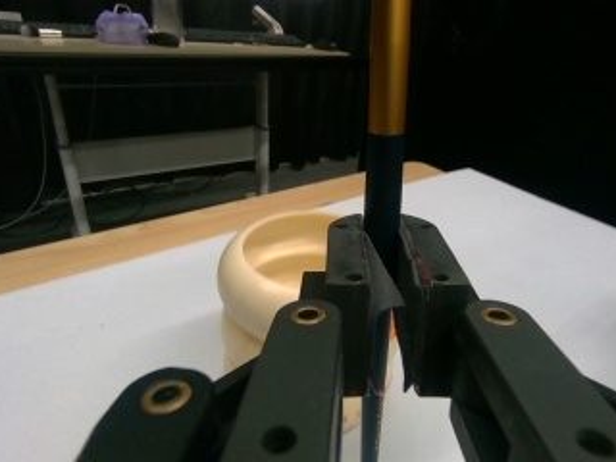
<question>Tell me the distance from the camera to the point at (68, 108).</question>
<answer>About 1.43 metres</answer>
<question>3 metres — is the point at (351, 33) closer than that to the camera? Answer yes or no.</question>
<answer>Yes</answer>
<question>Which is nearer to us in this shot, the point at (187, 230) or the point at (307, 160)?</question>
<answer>The point at (187, 230)</answer>
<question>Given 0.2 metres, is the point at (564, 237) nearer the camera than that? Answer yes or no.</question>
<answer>No</answer>
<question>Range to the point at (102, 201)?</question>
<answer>About 1.95 metres</answer>
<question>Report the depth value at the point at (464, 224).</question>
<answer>About 0.47 metres</answer>
